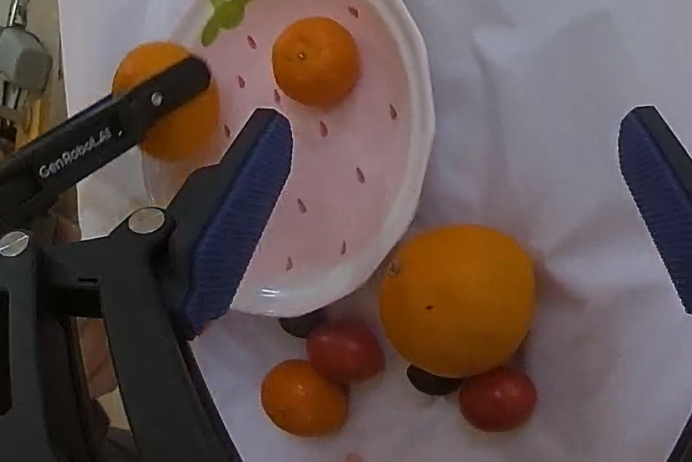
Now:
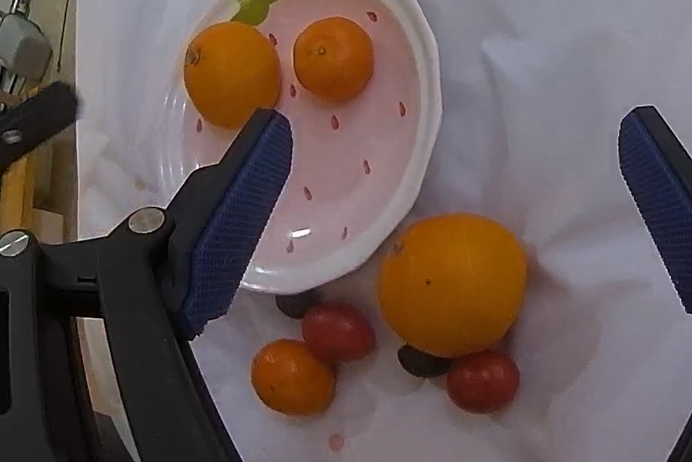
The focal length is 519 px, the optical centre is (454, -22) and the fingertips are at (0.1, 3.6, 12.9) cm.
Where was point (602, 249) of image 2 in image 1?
[615, 254]
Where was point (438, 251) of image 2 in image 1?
[441, 264]
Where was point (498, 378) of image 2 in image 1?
[512, 395]
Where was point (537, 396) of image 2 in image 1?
[555, 412]
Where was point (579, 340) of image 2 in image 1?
[596, 352]
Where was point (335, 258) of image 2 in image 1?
[335, 276]
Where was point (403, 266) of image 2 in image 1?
[403, 289]
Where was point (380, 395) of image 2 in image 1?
[393, 414]
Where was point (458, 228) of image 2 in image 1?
[460, 239]
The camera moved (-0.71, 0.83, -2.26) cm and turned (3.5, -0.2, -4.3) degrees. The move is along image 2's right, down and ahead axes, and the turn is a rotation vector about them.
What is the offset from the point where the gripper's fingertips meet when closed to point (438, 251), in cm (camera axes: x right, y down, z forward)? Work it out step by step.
Match in image 1: (441, 264)
Lens distortion: too large to triangulate
Estimated depth ≈ 17.8 cm
Right of the camera ≈ -0.6 cm
Down from the camera ≈ 10.4 cm
Offset = (right, down, depth) - fingertips = (-0.6, 10.4, 17.8) - (0.1, 3.6, 12.9) = (-0.7, 6.8, 4.9) cm
Would the fingertips close on that exact spot? no
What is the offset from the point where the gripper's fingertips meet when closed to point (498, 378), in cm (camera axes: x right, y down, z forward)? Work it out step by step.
Match in image 1: (512, 395)
Lens distortion: too large to triangulate
Estimated depth ≈ 15.7 cm
Right of the camera ≈ 1.7 cm
Down from the camera ≈ 15.5 cm
Offset = (right, down, depth) - fingertips = (1.7, 15.5, 15.7) - (0.1, 3.6, 12.9) = (1.6, 11.9, 2.8) cm
Would the fingertips close on that exact spot? no
